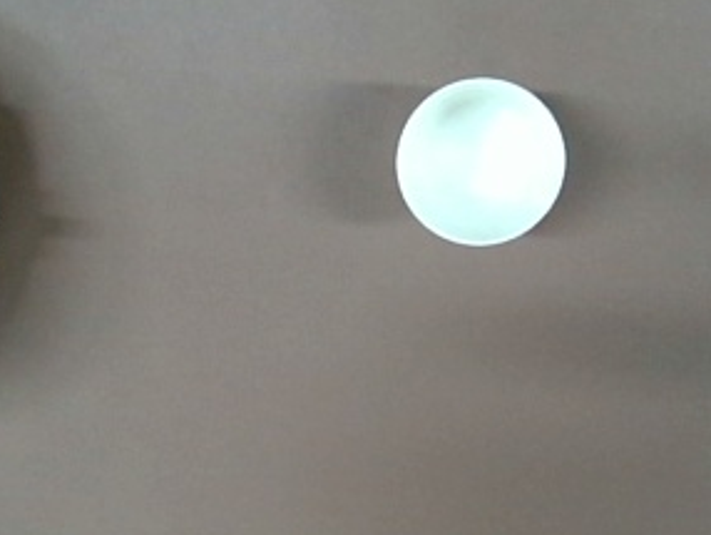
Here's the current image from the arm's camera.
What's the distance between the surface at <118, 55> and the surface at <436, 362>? About 24.7cm.
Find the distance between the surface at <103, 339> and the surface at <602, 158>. About 30.3cm.
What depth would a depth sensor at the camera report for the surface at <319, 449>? About 57.1cm.
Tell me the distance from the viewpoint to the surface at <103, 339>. About 56.6cm.
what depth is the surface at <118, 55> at About 52.9cm.
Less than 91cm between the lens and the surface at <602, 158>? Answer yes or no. Yes.
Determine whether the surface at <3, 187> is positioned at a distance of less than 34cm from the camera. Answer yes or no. No.
